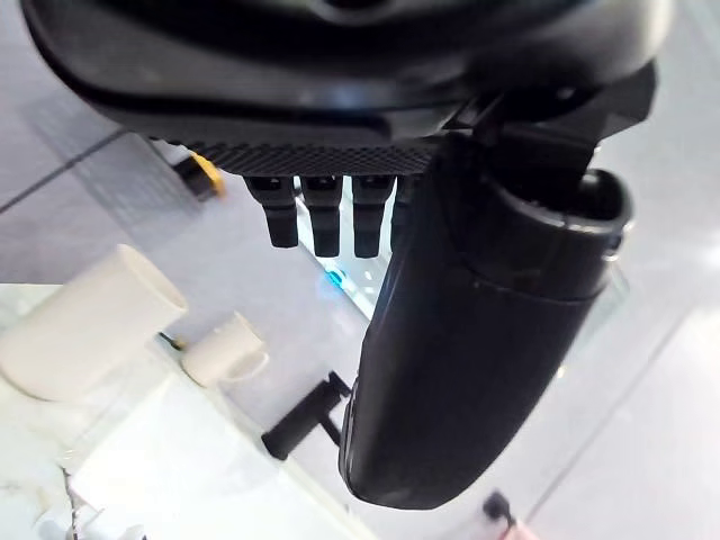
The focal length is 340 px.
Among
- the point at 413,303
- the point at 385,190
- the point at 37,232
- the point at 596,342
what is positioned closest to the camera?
the point at 413,303

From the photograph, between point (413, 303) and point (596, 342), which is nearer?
point (413, 303)

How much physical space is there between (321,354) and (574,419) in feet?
2.179

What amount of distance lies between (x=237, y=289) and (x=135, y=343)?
37.6 cm

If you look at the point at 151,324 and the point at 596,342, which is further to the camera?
the point at 596,342

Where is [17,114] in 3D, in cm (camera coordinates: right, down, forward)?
(-63.0, -29.5, 58.4)

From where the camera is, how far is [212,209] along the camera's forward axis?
669 mm

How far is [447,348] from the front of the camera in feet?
0.202

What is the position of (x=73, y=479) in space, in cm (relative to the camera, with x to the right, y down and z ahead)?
(-20.9, 13.6, 23.3)

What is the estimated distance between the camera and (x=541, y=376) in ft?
0.202

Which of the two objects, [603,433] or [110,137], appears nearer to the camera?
[110,137]

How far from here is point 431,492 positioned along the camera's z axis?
81 millimetres

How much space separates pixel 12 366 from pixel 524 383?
0.357 meters

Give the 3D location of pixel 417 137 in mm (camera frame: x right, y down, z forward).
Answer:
(7, -26, 61)

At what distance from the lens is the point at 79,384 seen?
29.2 cm

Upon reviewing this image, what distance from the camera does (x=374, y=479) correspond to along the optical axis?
0.084 m

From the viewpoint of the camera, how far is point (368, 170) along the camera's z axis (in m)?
0.081

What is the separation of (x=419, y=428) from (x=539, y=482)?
0.989m

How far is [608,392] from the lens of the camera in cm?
89.0

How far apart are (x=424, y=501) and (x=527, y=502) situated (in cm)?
97.2

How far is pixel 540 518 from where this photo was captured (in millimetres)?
852

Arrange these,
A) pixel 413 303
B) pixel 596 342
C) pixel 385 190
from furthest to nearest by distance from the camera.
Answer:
pixel 596 342 > pixel 385 190 > pixel 413 303

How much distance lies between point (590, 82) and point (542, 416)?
3.137ft
